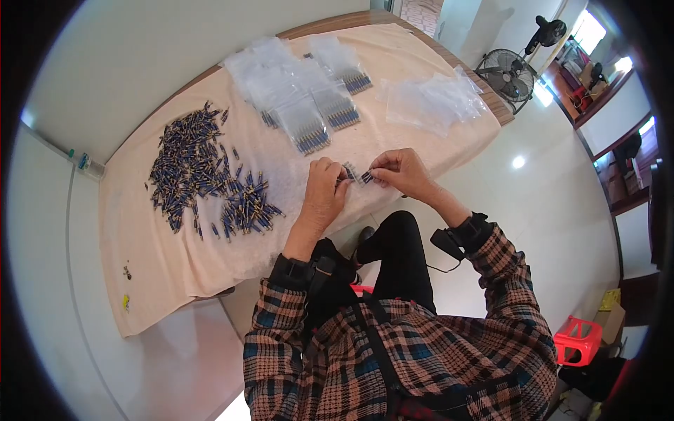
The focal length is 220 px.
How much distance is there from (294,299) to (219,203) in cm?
24.9

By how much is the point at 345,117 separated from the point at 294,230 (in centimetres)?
26.1

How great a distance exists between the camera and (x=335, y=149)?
1.365ft

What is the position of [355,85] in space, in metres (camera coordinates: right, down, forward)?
(0.043, -0.306, 0.444)

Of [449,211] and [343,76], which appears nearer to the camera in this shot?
[449,211]

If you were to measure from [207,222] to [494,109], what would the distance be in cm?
78.2

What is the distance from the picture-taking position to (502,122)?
42.5cm

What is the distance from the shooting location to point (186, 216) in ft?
1.299

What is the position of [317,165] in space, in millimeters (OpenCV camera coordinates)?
(-33, -86, 367)

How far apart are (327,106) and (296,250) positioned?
0.314 metres

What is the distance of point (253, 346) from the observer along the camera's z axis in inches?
10.75

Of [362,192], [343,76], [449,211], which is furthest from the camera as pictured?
[343,76]

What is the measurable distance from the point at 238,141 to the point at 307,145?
16.5 centimetres

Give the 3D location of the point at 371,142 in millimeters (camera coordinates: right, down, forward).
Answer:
(69, -146, 416)

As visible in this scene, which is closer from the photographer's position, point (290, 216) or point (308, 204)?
point (308, 204)

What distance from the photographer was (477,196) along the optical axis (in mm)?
1186

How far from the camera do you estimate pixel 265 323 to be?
0.980 feet

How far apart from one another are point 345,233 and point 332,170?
0.802m

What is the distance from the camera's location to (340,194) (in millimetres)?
367

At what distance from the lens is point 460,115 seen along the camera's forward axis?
40.7cm

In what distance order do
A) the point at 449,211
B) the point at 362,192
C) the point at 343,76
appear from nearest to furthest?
1. the point at 449,211
2. the point at 362,192
3. the point at 343,76

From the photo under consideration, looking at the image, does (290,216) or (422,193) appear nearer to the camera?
(422,193)

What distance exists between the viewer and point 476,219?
30.0 centimetres
